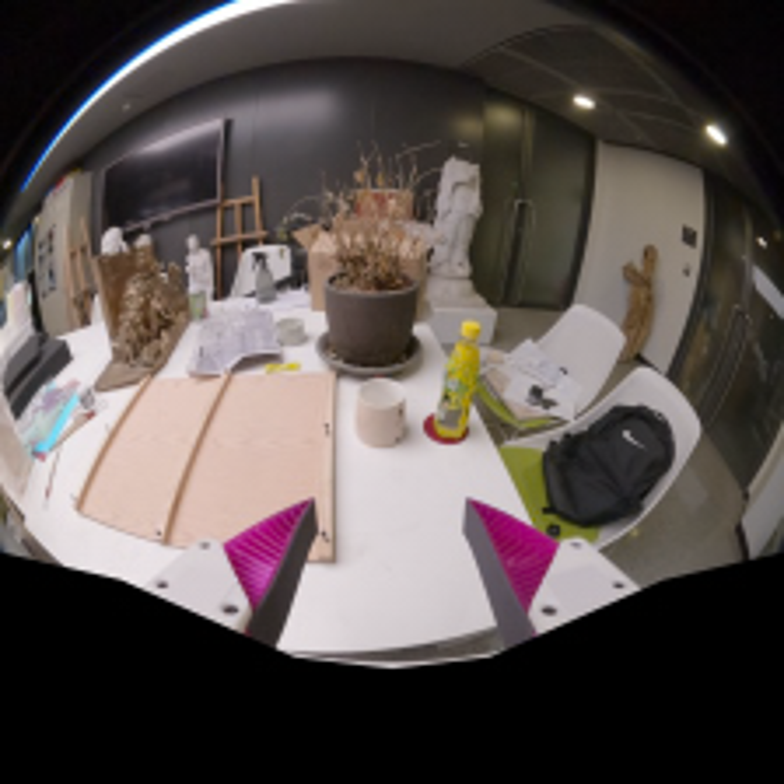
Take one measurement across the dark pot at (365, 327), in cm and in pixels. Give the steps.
Physical size ≈ 20.5 cm
Edges: (325, 321), (412, 324)
Apparent size = √((412 − 325)² + (324 − 321)²) = 87 px
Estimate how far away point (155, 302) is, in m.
0.724
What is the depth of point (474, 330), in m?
0.457
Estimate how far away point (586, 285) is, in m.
3.303
